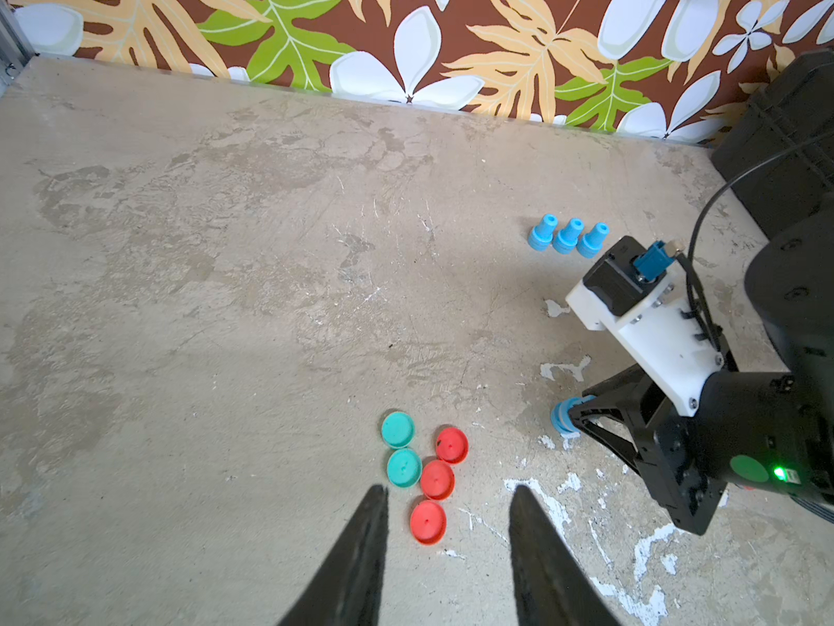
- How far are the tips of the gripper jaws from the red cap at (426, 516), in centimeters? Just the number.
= 18.6
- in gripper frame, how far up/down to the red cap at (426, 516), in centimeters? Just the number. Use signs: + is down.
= 15.5
